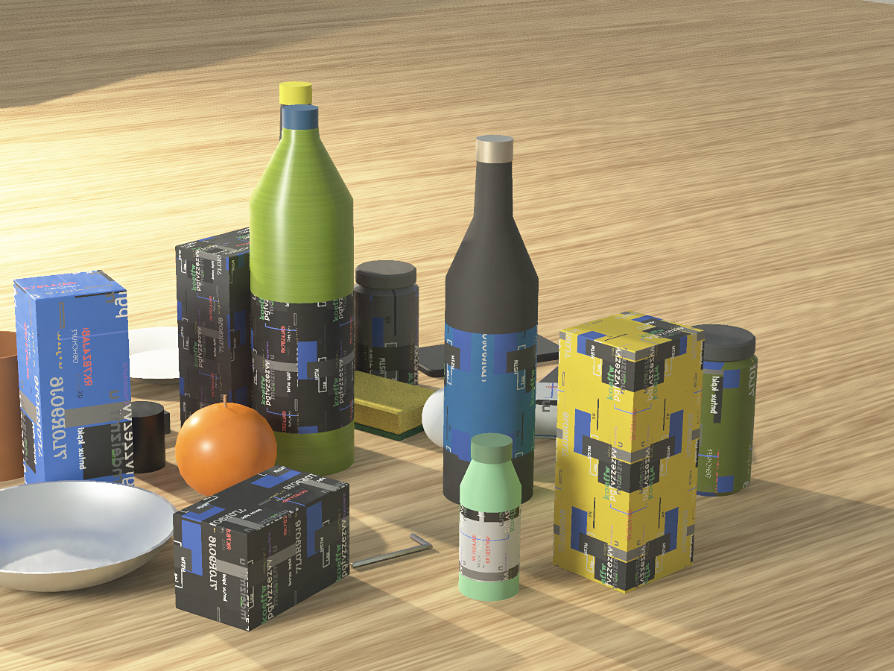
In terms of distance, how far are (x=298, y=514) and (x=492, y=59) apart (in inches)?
103.46

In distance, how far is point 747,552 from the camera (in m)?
1.479

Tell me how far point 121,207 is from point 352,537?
118.8 centimetres

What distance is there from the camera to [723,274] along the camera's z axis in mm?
2278

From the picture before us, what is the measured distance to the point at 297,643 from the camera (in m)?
1.318

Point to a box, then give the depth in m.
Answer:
(74,378), 1.497 m

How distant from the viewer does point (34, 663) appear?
128.4 centimetres

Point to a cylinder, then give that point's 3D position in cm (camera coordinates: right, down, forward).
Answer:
(148, 436), at (-25.5, 8.6, 161.9)

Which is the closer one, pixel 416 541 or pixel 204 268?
pixel 416 541

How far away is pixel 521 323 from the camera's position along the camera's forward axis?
1521 mm

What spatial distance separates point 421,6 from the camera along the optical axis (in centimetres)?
469.9

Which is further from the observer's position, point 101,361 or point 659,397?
point 101,361

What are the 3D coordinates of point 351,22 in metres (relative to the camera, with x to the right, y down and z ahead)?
(-0.222, -0.724, 4.394)

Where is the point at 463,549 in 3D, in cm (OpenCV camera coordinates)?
(1.2, 15.6, 138.8)

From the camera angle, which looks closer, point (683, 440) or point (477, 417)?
point (683, 440)

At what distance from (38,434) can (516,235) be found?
16.26 inches

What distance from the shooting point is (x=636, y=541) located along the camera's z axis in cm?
139.7

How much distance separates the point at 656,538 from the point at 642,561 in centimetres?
2.1

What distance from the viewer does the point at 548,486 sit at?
1.609 m
